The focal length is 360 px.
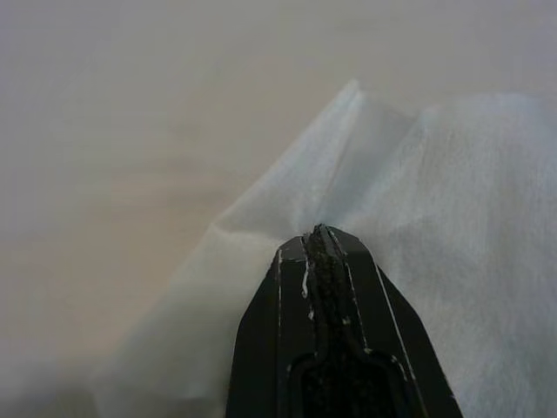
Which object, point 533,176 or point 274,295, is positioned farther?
point 533,176

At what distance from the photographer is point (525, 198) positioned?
3.73 inches

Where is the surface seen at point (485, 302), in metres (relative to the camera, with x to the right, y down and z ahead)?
(0.052, 0.024, 0.090)

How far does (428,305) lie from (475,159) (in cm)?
4.0

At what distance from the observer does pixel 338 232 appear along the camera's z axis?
90 millimetres

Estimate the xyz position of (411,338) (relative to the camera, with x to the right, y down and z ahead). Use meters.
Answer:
(0.023, 0.023, 0.063)

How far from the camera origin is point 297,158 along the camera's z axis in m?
0.11

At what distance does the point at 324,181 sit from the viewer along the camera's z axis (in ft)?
0.34

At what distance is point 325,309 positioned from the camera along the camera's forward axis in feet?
0.22

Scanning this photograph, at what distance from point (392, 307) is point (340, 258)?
1.5 cm

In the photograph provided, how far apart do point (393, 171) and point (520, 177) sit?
0.03 m

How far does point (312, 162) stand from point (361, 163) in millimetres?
14

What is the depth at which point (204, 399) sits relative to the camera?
0.08m

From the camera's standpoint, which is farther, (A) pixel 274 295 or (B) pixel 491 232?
(B) pixel 491 232

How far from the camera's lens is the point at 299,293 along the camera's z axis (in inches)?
2.73

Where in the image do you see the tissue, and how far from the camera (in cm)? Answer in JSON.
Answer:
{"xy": [452, 199], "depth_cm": 9.3}

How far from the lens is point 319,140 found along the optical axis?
0.10m
